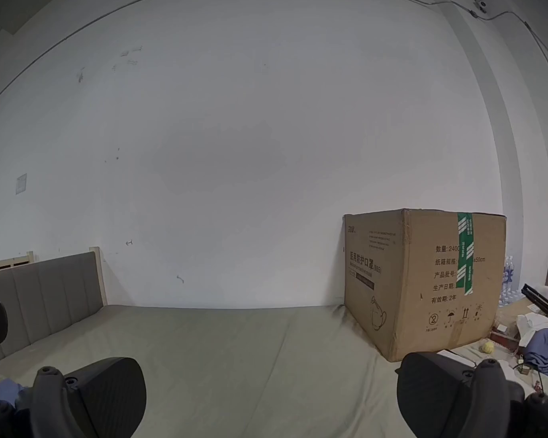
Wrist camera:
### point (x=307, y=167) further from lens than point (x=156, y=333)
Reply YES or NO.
YES

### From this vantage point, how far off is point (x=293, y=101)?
Close to 1222 mm.

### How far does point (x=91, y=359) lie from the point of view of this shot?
Roughly 523 mm from the viewpoint.

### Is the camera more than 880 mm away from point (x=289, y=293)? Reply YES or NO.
YES

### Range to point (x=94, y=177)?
Approximately 1192 mm.

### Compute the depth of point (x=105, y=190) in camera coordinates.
It's roughly 1191 mm from the lens.

